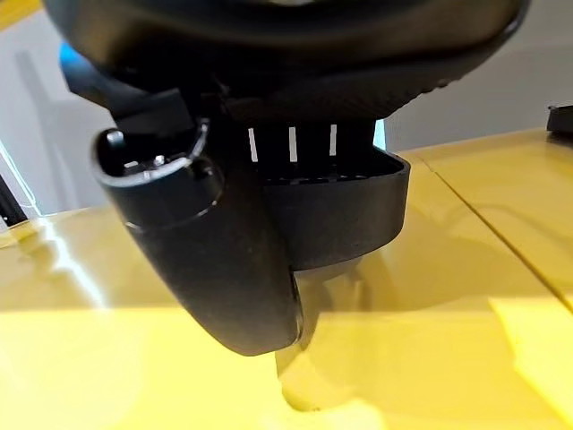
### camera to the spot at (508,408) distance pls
about 3.6 inches

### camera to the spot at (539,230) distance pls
about 7.1 inches

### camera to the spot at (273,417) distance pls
about 4.2 inches

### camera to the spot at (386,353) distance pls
about 4.7 inches

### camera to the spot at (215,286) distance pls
about 2.6 inches

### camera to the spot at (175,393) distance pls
about 4.9 inches

